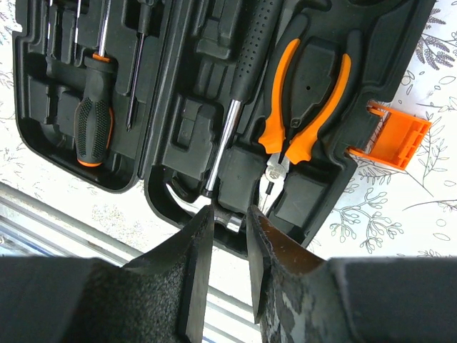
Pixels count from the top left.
> If the picture were gradually cropped from its left side, which of the orange-handled pliers near column 288, row 149 or the stubby screwdriver near column 94, row 116 would survive longer?
the orange-handled pliers
> Suppose the orange-handled pliers near column 288, row 149 was accidentally set down in the stubby screwdriver near column 94, row 116's spot. To return it, should it go right or left in this view?
right
